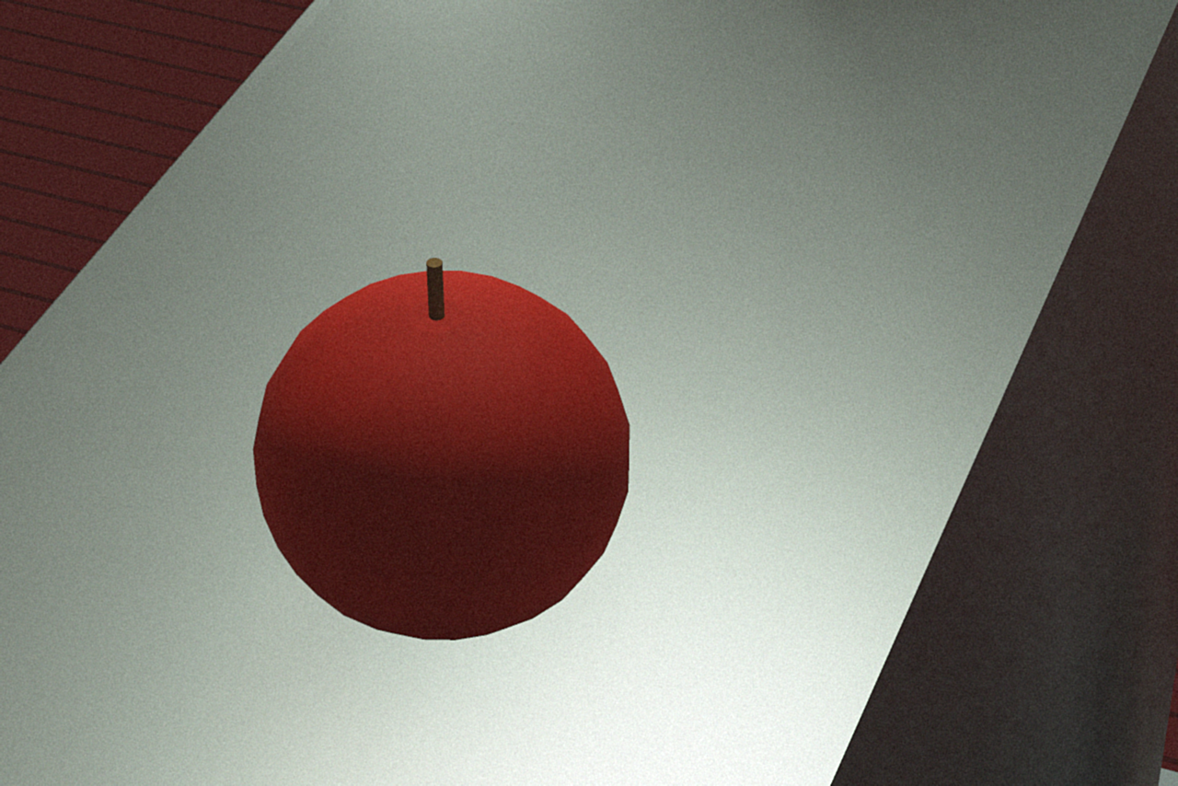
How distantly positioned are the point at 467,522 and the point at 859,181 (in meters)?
0.166

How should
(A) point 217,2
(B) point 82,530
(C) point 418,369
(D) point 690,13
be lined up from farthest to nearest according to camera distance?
(A) point 217,2 → (D) point 690,13 → (B) point 82,530 → (C) point 418,369

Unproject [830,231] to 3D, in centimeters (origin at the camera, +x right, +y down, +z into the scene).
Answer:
(4.6, -3.1, 59.7)

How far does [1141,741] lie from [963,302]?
15.78 inches

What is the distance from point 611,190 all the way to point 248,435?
0.325 feet

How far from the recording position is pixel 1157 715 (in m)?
0.978

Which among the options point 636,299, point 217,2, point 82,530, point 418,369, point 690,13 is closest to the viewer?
point 418,369

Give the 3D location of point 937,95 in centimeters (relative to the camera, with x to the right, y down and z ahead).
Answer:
(7.1, -6.0, 63.4)

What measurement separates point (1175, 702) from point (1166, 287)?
167.5 cm

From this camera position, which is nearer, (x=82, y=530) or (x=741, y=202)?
(x=82, y=530)

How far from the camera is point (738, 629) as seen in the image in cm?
50.8

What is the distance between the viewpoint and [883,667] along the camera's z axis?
0.502m

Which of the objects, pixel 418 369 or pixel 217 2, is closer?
pixel 418 369

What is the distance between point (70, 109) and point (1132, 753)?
225.0 cm

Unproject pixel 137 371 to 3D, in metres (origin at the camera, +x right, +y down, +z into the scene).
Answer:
(-0.081, -0.004, 0.563)

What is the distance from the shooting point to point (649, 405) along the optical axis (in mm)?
555

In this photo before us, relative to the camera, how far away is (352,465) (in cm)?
47.3

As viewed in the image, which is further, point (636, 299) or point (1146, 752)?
point (1146, 752)

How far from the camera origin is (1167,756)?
233.5cm

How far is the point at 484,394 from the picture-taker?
474 mm

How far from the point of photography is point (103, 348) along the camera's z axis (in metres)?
0.569

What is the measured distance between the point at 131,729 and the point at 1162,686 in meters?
0.546

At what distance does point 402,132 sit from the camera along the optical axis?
2.049 ft
